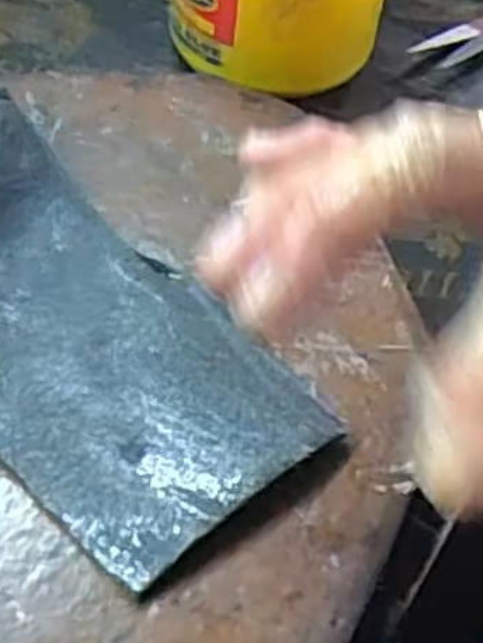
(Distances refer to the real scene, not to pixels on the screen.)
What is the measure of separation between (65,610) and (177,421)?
0.194 feet

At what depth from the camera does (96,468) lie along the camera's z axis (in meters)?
0.276

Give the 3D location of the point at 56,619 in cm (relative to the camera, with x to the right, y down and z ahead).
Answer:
(-4.8, 7.7, 25.8)

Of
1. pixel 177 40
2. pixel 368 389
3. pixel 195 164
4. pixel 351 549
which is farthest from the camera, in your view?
pixel 177 40

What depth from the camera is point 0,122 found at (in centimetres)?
32.2

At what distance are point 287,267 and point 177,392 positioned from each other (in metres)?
0.113

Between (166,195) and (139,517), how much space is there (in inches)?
5.26

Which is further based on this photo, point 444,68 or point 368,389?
point 444,68

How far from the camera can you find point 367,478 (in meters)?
0.288

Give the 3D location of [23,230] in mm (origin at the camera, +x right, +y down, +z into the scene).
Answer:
(-73, -31, 319)

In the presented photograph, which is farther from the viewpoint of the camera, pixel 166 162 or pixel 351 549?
pixel 166 162

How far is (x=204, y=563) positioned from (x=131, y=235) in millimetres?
125

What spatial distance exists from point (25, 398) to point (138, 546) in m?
0.057

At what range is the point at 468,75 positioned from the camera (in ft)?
1.418

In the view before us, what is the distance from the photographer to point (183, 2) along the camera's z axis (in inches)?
15.45

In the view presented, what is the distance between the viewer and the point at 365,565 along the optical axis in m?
0.272

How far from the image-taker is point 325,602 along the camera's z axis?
26.5cm

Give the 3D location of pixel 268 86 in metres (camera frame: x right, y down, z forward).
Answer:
(0.012, -0.102, 0.403)

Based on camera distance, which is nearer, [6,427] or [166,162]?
[6,427]

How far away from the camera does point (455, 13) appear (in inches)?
18.58

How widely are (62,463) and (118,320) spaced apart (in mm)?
51

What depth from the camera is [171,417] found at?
0.285 m

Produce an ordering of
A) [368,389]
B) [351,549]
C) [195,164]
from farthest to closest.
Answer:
[195,164] > [368,389] > [351,549]
